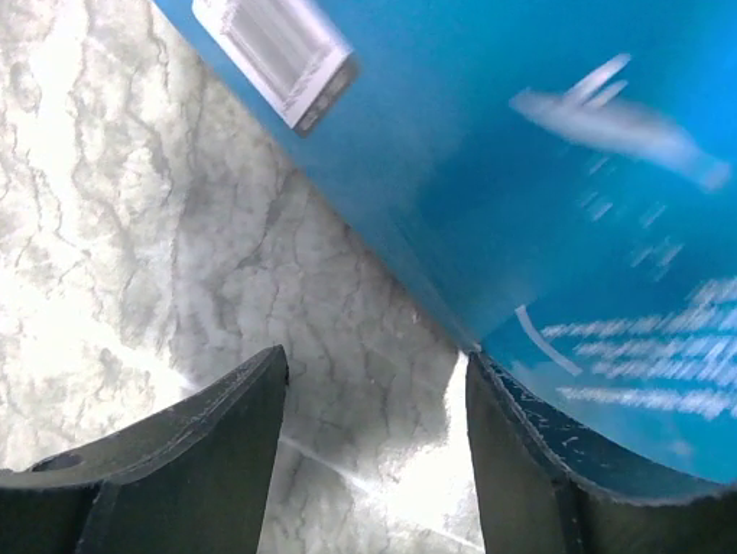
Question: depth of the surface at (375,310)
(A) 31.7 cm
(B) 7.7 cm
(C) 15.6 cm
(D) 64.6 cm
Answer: (C) 15.6 cm

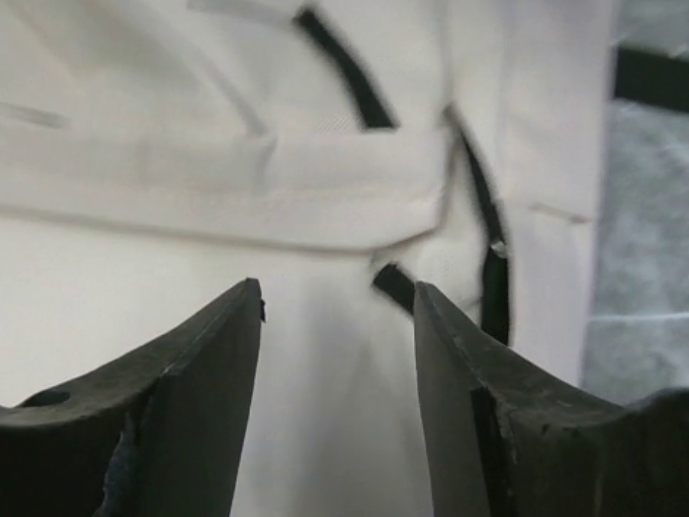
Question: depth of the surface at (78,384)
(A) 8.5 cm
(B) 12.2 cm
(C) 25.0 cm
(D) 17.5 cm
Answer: (A) 8.5 cm

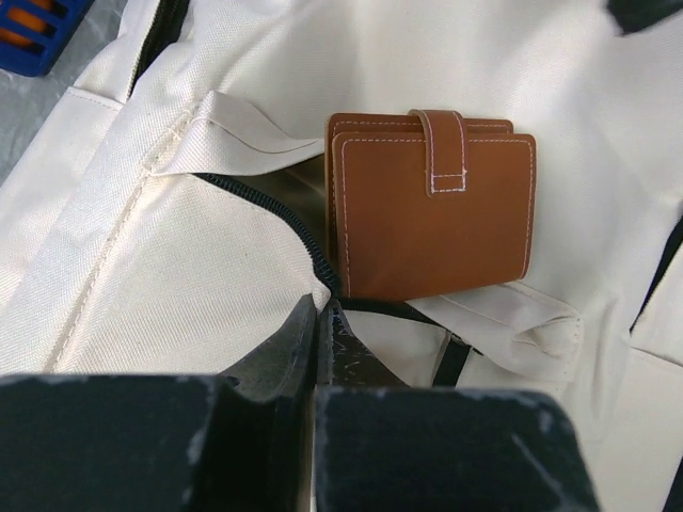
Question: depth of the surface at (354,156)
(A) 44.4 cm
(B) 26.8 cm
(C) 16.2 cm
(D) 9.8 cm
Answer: (C) 16.2 cm

